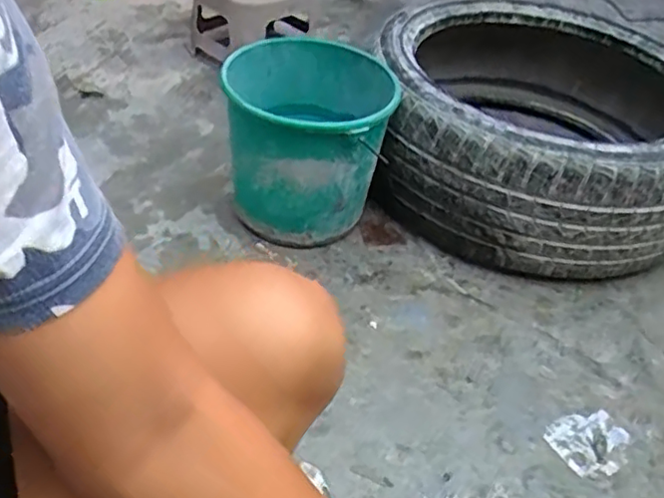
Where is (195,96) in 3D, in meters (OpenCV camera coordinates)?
(-0.296, -0.333, 1.354)

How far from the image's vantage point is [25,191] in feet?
0.76

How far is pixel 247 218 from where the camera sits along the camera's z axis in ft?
3.36

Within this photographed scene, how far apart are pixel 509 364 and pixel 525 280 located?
0.17m

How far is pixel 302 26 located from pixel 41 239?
52.29 inches

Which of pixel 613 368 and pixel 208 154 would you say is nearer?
pixel 613 368

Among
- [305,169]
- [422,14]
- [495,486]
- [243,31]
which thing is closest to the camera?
[495,486]

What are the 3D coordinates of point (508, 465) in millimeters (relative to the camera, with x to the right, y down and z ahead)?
(226, 277, 795)

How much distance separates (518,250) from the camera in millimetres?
994

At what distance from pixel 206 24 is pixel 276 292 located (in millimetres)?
1206

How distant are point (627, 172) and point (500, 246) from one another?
0.21 metres

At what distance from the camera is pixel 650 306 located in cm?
104.4

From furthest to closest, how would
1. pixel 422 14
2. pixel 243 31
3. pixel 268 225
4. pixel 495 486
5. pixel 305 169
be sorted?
1. pixel 243 31
2. pixel 422 14
3. pixel 268 225
4. pixel 305 169
5. pixel 495 486

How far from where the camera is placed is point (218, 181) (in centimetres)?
117.5

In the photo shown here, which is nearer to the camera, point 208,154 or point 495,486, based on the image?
point 495,486

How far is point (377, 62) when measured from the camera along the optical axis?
1006mm

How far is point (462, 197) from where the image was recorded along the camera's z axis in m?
0.98

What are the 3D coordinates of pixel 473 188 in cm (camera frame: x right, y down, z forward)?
(21.7, -9.3, 96.0)

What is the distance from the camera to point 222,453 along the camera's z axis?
0.991 ft

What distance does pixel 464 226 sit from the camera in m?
1.01

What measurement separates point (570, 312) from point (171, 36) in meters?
1.11

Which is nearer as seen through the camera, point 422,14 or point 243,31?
point 422,14

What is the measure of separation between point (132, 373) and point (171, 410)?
27 millimetres
